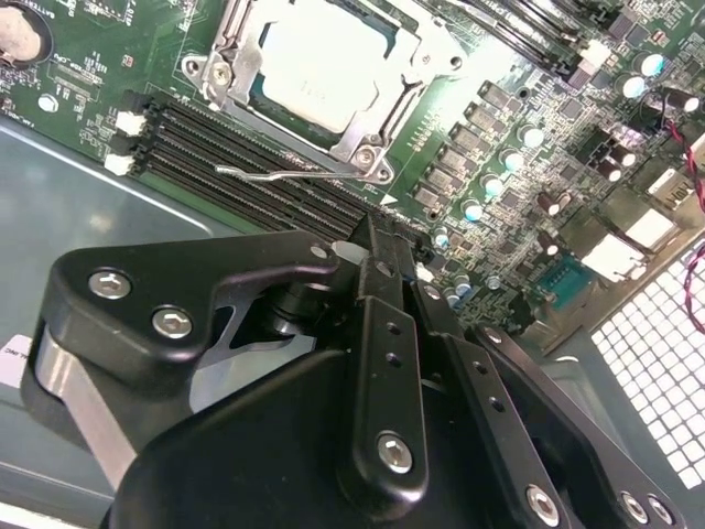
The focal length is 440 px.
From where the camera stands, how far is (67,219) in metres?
0.191

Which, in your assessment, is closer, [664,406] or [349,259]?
[349,259]

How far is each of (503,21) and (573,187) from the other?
0.082 meters

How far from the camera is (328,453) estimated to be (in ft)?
0.216

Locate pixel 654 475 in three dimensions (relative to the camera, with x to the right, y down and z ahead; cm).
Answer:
(10.7, 7.5, 15.1)

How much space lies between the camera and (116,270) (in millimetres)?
73

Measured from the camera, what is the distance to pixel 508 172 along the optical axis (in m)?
0.200

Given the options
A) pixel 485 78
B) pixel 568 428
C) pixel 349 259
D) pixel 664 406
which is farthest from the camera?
pixel 485 78

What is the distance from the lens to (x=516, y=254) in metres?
0.224

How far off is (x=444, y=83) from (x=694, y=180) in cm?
10.2

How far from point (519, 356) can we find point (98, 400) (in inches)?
3.75

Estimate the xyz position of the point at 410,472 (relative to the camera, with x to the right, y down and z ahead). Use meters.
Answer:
(0.008, 0.029, 0.061)

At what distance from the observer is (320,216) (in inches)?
8.48

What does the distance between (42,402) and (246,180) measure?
5.72 inches

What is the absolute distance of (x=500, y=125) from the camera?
188 mm

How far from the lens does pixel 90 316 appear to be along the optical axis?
64 millimetres

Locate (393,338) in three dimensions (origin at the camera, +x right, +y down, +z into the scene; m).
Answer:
(0.009, 0.015, 0.088)

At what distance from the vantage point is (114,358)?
0.065 meters

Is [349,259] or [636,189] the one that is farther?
[636,189]

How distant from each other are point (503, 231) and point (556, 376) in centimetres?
7.2

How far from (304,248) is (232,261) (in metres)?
0.022

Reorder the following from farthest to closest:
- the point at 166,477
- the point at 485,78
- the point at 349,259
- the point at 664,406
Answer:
1. the point at 485,78
2. the point at 664,406
3. the point at 349,259
4. the point at 166,477

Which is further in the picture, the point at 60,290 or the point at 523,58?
the point at 523,58
